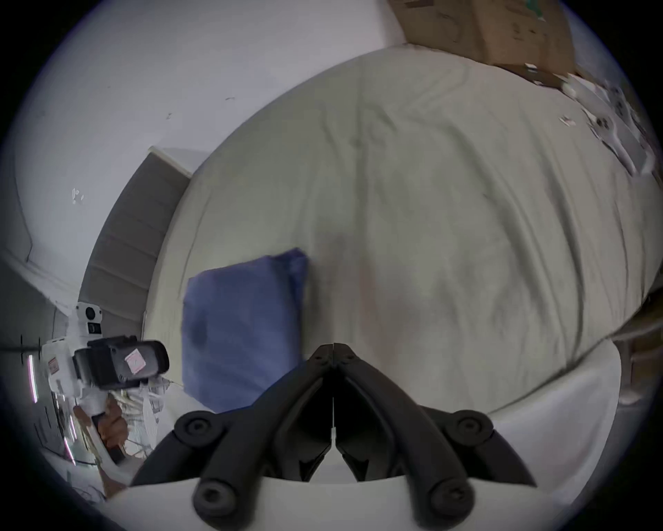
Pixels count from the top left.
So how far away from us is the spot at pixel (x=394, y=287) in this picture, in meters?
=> 0.165 meters
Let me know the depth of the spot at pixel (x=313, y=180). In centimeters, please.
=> 27.3 centimeters
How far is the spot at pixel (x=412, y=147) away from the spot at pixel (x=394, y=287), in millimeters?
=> 183 millimeters
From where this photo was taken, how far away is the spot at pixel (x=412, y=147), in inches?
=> 8.2 inches
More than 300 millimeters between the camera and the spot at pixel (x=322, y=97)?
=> Yes
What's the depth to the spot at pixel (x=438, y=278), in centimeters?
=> 14.9 centimeters
